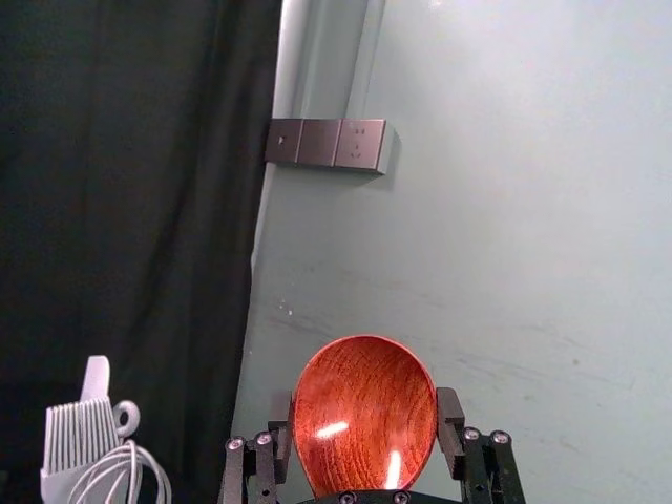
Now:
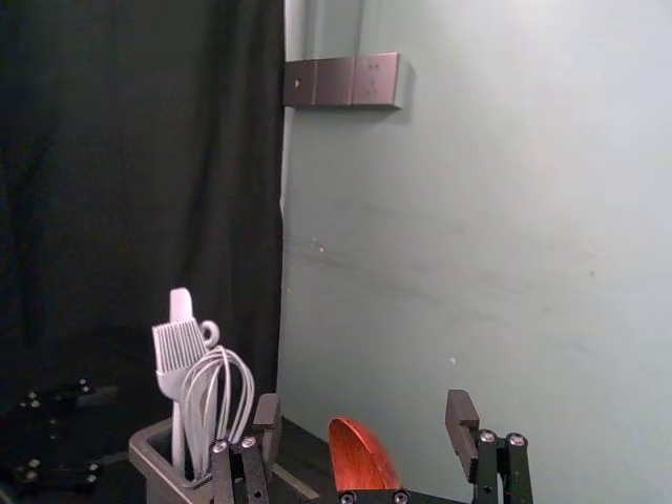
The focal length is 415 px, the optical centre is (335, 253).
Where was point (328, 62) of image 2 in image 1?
[314, 122]
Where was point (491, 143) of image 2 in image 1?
[474, 217]
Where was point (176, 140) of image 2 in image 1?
[148, 184]
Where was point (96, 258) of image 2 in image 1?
[36, 303]
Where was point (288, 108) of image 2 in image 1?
[269, 164]
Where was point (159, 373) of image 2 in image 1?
[43, 474]
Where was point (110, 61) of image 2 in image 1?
[87, 98]
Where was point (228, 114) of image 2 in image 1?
[206, 164]
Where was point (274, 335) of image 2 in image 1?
[230, 403]
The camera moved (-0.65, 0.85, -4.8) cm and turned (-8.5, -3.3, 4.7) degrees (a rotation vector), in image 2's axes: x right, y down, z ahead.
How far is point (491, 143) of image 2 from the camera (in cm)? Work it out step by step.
Match in image 1: (474, 217)
Lens distortion: small
Without the rotation = (474, 217) rotated by (8.5, 3.3, -4.7) degrees = (499, 139)
Shift in x = 499 - 491 = 8 px, too small to triangulate
Depth by eye ≈ 66.2 cm
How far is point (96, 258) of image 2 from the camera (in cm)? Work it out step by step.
Match in image 1: (36, 303)
Lens distortion: small
Without the rotation = (36, 303) rotated by (8.5, 3.3, -4.7) degrees = (76, 263)
Shift in x = 76 - 96 = -20 px
Pixels from centre = 76 - 335 = -259 px
Depth = (focal length * move right - pixels from centre * move ahead) / shift = (415 * (-0.65) - (-259) * (-4.8)) / (-20) = (-269.75 - 1243.2) / (-20) = -1512.95 / (-20) = 75.6 cm
